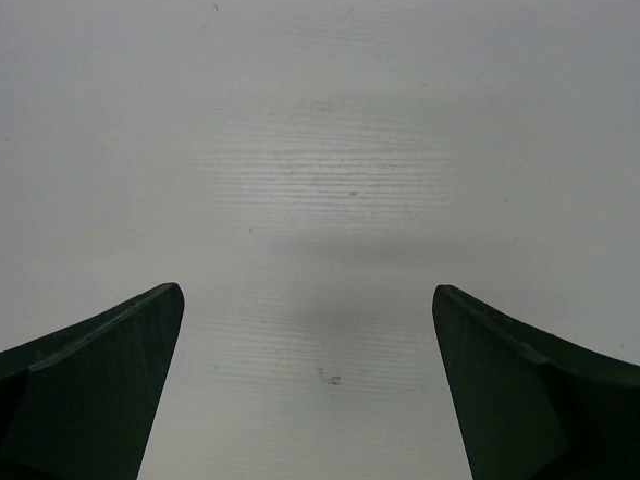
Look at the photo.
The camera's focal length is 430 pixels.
How far into the scene is the spot at (613, 112), counting from the camera?
A. 62.7 centimetres
B. 41.4 centimetres
C. 18.1 centimetres
D. 27.4 centimetres
D

How far into the scene is the spot at (385, 243), counting from the camera?
A. 28.8 centimetres
B. 15.6 centimetres
A

How far into the scene is the spot at (46, 283), counting from the camera?
A. 48.3 centimetres
B. 119.8 centimetres
C. 30.7 centimetres
D. 76.1 centimetres
C

How far into the scene is the spot at (182, 182), counting from the camera?
A. 76.7 centimetres
B. 123.6 centimetres
C. 47.6 centimetres
D. 29.6 centimetres
D

How far into the scene is the spot at (272, 433), counting from the camera?
A. 13.8 centimetres
B. 30.0 centimetres
B

How far into the scene is the spot at (103, 426), counting from the camera?
A. 4.5 centimetres
B. 2.1 centimetres
C. 21.1 centimetres
D. 9.8 centimetres
D

Say the depth of the spot at (185, 453).
A. 30.6 centimetres
B. 16.1 centimetres
A

